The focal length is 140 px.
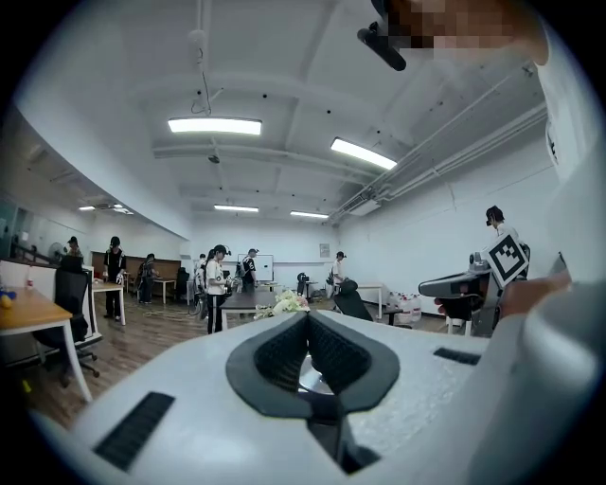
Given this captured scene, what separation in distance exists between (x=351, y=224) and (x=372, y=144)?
3.260 m

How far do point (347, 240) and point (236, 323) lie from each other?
4.765m

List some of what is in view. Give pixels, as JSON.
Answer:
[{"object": "cooker", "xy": [310, 375]}]

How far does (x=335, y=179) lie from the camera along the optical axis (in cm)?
373.1

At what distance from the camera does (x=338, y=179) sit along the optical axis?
373.3 centimetres

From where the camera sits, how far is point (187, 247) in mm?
4271

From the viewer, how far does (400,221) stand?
11.166 ft

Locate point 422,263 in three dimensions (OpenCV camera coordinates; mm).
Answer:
(2700, 522, 2700)

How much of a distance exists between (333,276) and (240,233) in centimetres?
355.5

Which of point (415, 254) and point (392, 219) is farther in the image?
point (392, 219)

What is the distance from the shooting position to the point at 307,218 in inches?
222.21

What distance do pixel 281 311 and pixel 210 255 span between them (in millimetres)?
2006

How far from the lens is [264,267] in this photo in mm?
4954

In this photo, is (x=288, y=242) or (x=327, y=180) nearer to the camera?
(x=327, y=180)

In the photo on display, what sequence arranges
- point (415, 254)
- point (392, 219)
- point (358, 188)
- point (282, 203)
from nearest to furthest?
point (415, 254)
point (392, 219)
point (358, 188)
point (282, 203)

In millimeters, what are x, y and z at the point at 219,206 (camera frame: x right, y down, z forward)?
(-2401, -988, 3624)

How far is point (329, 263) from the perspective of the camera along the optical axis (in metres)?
5.855

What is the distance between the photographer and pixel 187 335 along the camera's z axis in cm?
182.2
